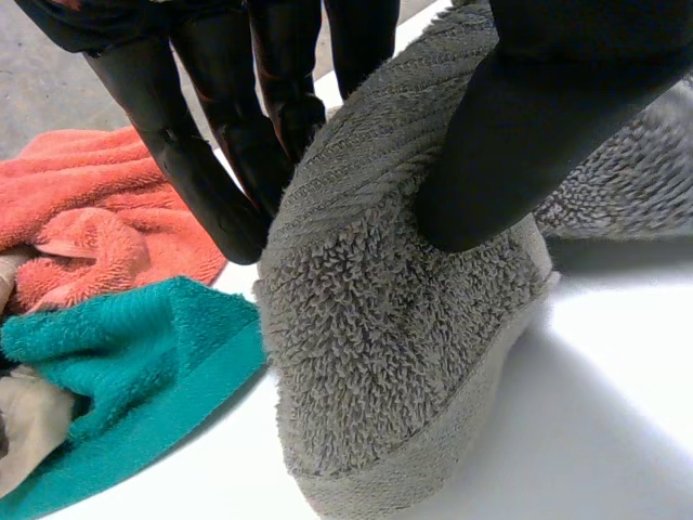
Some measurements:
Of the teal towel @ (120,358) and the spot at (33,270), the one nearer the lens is the teal towel @ (120,358).
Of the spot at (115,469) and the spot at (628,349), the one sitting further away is the spot at (115,469).
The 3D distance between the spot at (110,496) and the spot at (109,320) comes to 3 in.
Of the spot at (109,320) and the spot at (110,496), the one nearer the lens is the spot at (110,496).
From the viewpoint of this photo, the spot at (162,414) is 7 in away.
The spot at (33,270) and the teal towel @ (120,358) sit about 4 in from each other.
